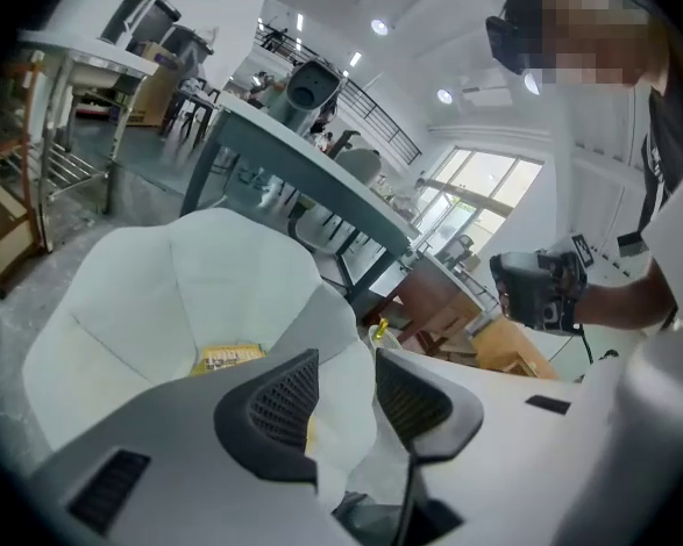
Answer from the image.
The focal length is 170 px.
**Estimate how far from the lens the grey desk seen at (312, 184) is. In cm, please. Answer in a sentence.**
From the viewpoint of this photo, the grey desk seen at (312, 184) is 44.9 cm away.

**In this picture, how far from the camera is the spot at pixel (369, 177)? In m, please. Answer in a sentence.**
The spot at pixel (369, 177) has a depth from the camera of 1.299 m.

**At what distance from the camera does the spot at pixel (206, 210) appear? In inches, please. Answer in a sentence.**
From the viewpoint of this photo, the spot at pixel (206, 210) is 14.5 in away.

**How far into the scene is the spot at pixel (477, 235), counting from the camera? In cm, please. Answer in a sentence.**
Along the camera's viewing axis, the spot at pixel (477, 235) is 385.5 cm out.

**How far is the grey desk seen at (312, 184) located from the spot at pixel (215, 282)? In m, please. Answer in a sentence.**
The estimated distance from the spot at pixel (215, 282) to the grey desk seen at (312, 184) is 0.356 m.

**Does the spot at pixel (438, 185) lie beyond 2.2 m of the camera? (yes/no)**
yes

